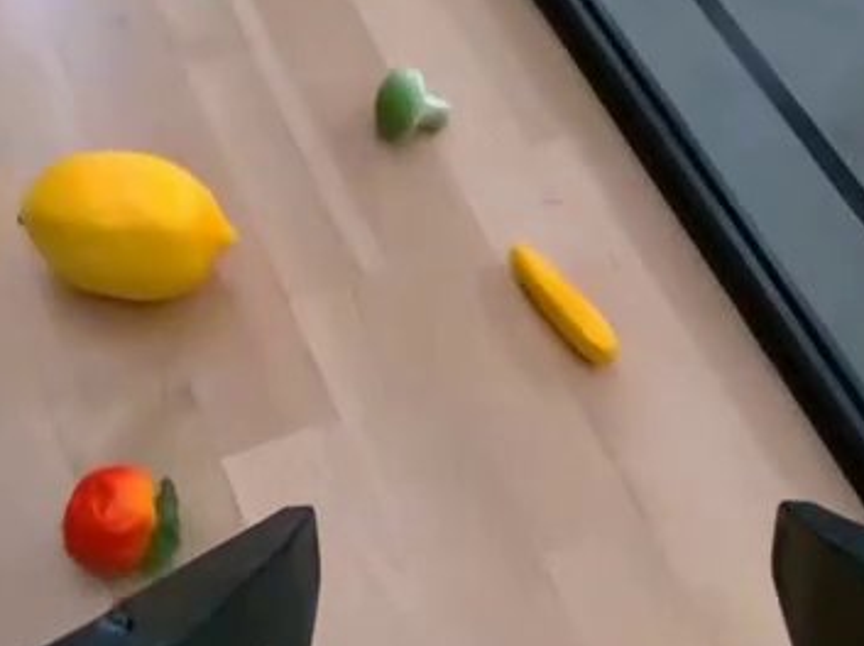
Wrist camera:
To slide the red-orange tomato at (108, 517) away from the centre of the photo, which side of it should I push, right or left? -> right
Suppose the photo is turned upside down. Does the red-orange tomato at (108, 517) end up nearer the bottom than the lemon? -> no
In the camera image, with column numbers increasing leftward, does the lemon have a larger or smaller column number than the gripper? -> larger
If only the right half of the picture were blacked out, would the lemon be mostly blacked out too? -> no
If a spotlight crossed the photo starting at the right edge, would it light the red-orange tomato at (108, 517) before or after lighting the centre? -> after
